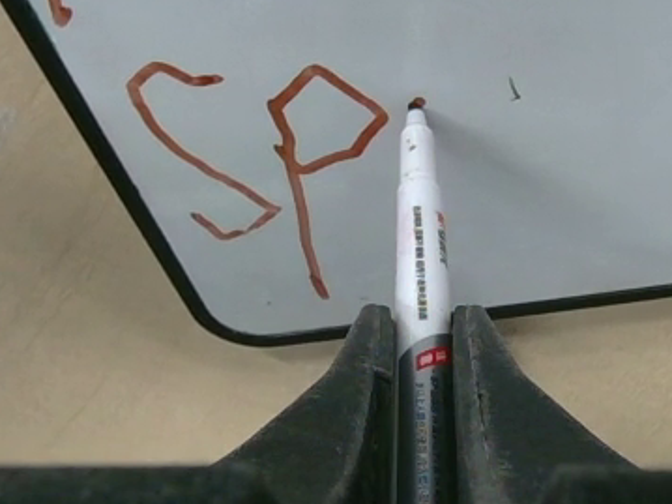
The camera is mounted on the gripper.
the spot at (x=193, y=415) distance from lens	30cm
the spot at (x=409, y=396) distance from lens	10cm
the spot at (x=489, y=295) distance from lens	25cm
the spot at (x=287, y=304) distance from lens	26cm
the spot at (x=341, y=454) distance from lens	8cm
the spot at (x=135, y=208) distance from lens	23cm
